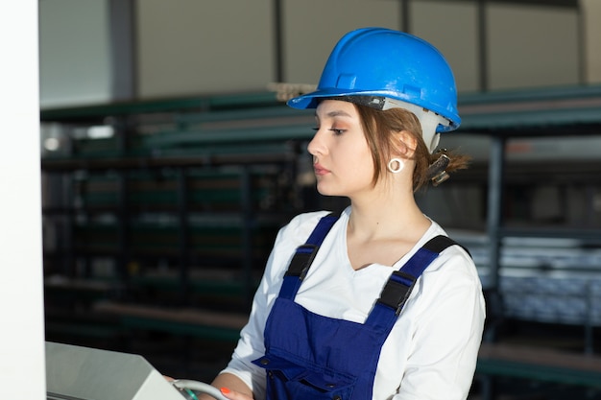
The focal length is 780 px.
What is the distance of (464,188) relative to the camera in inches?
331

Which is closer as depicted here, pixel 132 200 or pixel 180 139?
pixel 180 139

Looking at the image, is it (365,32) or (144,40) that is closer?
(365,32)

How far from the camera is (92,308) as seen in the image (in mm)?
5809

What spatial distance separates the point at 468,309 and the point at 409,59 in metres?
0.42

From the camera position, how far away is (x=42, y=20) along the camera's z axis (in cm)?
707

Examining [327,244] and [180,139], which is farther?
[180,139]

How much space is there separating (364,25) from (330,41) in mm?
353

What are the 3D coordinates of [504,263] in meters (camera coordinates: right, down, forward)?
(1.03, 0.32, 3.91)

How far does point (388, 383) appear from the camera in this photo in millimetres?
1182

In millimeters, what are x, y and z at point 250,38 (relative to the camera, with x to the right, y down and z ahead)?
(-455, -1457, 7008)

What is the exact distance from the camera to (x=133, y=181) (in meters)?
5.61

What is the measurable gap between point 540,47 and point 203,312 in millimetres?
5821

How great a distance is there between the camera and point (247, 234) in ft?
14.7

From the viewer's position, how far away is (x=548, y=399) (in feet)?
11.5

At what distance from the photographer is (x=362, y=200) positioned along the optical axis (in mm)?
1342

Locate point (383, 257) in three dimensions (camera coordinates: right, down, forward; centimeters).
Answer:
(14, 10, 130)

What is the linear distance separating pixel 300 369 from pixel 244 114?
2861 millimetres

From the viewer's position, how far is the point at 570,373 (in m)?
3.07

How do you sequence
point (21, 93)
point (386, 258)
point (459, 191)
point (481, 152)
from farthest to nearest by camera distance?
1. point (459, 191)
2. point (481, 152)
3. point (386, 258)
4. point (21, 93)

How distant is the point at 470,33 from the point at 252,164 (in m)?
4.59

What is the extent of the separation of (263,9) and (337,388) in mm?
6217

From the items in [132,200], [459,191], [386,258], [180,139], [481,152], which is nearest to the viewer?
[386,258]
